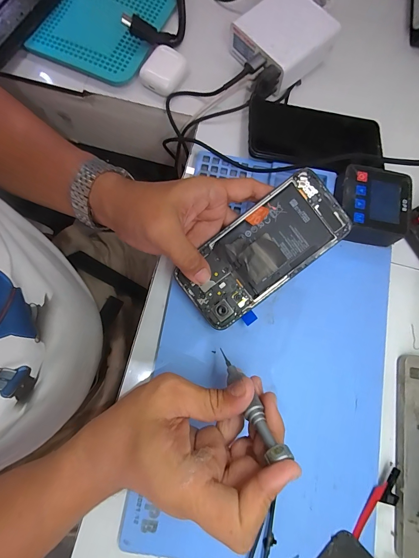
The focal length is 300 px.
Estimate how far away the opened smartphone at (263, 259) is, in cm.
27.3
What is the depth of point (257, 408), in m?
0.226
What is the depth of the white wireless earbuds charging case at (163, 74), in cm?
33.6
